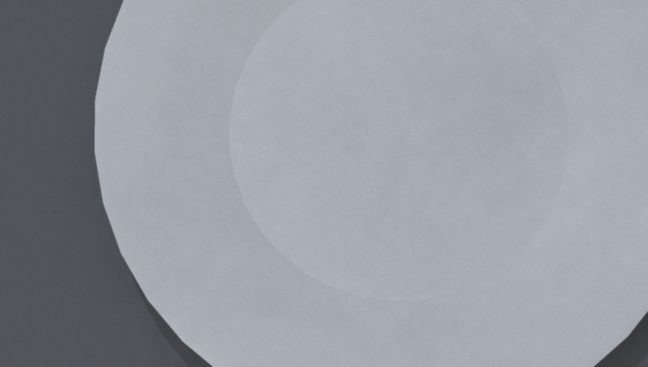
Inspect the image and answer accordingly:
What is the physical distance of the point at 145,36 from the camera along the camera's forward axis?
0.531 metres

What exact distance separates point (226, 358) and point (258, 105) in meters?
0.088

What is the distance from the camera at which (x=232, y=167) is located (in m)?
0.537

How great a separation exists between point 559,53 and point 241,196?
11.8 centimetres

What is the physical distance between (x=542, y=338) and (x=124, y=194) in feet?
0.471

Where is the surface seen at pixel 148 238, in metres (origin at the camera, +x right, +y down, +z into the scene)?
(-0.057, 0.018, 0.519)

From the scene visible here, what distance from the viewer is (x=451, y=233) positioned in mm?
532

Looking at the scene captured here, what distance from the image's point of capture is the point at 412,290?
0.529 metres

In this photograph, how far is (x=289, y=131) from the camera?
53.9cm

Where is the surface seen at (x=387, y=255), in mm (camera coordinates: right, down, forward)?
(21, 24, 531)

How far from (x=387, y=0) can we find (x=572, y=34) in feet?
0.210

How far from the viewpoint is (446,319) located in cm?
52.4

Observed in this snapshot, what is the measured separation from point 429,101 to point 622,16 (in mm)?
70

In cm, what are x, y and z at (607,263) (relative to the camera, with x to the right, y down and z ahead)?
(9.2, 2.6, 52.1)

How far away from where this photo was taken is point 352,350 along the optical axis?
1.700 ft

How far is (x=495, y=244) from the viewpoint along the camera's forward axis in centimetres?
53.2

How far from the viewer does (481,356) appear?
1.692 ft

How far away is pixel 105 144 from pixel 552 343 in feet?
0.521
